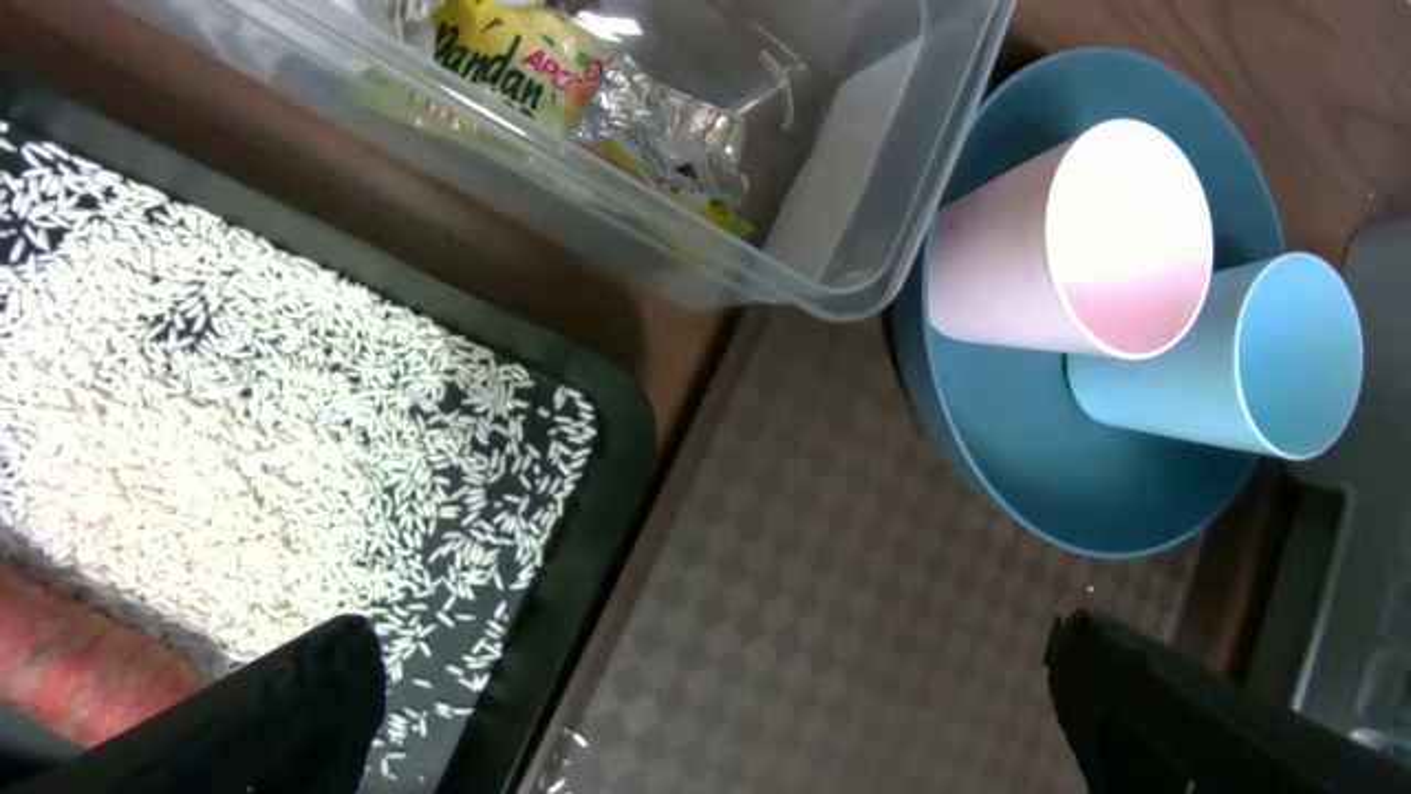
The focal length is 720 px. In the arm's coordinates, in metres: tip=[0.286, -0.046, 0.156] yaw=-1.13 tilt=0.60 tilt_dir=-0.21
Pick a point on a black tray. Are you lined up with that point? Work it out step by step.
Black tray: pixel (589, 543)
Where the gripper would land if lowered vertically: (526, 500)
Error right in the image ≈ 0.021 m
Error up in the image ≈ -0.016 m
Image right, in the arm's axes = (cos(yaw), sin(yaw)) = (cos(-1.13), sin(-1.13)) = (0.427, -0.904)
Image up, in the arm's axes = (-sin(yaw), cos(yaw)) = (0.904, 0.427)
Move = error right × image right + error up × image up = 0.021 × (0.427, -0.904) + (-0.016) × (0.904, 0.427) = (-0.005, -0.026) m
New position = tip + move = (0.286, -0.046) + (-0.005, -0.026) = (0.281, -0.072) m
Length of the move = √((-0.005)² + (-0.026)²) = 0.026 m
Lined up (within 0.02 m)? 0.026 ≥ 0.02, so no
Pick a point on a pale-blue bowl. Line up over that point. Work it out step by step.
Pale-blue bowl: pixel (1114, 492)
Where the gripper would land if lowered vertically: (526, 500)
Error right in the image ≈ 0.251 m
Error up in the image ≈ -0.005 m
Image right, in the arm's axes = (cos(yaw), sin(yaw)) = (cos(-1.13), sin(-1.13)) = (0.427, -0.904)
Image up, in the arm's axes = (-sin(yaw), cos(yaw)) = (0.904, 0.427)
Move = error right × image right + error up × image up = 0.251 × (0.427, -0.904) + (-0.005) × (0.904, 0.427) = (0.103, -0.229) m
New position = tip + move = (0.286, -0.046) + (0.103, -0.229) = (0.389, -0.275) m
Length of the move = √(0.103² + (-0.229)²) = 0.251 m
Lined up already (within 0.02 m)? 0.251 ≥ 0.02, so no
